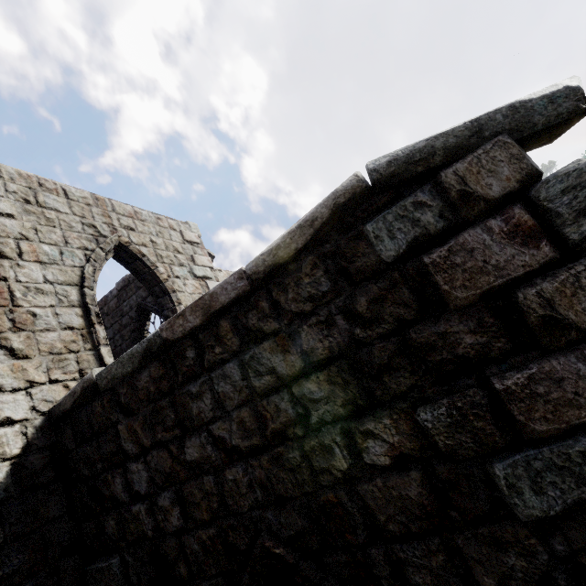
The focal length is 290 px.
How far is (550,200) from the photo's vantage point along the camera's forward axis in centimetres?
168

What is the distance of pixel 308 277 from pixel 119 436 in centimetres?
290

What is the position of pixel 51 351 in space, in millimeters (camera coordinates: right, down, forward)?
(-3612, 870, 4387)

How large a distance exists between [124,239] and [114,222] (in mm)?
545

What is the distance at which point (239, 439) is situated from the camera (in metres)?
2.61

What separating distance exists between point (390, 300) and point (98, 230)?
6499mm

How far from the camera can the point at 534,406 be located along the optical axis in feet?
5.46

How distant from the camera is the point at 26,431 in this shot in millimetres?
3711

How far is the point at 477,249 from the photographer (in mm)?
1819

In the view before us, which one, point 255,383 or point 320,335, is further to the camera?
point 255,383

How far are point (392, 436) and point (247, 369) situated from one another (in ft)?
4.16

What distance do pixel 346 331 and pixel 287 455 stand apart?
45.1 inches

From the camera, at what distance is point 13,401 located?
3756 millimetres

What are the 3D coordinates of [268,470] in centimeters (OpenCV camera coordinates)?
(-20, 149, 247)

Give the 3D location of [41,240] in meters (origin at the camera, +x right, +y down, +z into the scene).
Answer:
(-4.39, -0.92, 5.11)

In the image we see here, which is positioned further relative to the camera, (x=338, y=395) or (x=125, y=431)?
(x=125, y=431)

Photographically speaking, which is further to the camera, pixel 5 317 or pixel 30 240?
pixel 30 240

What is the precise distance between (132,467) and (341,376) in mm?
2693

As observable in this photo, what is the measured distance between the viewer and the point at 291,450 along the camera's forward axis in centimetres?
238

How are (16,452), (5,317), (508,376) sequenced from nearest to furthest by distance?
(508,376)
(16,452)
(5,317)

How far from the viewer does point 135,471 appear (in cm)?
320

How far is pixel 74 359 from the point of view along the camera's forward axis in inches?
180

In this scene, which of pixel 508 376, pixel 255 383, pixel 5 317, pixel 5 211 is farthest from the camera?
pixel 5 211
